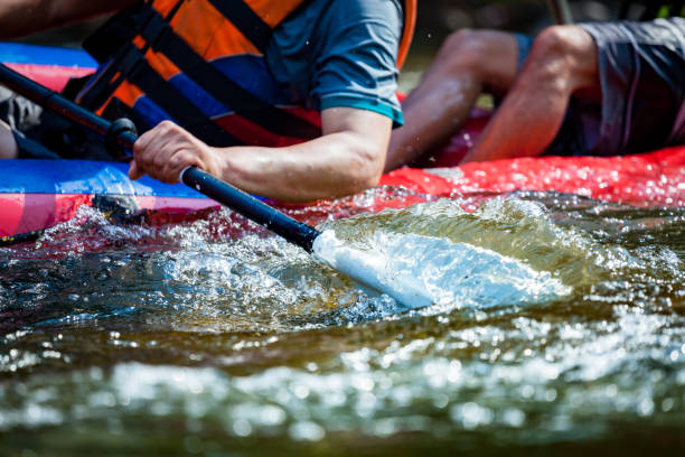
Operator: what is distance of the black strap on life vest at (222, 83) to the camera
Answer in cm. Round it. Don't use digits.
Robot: One hundred seventy-eight centimetres
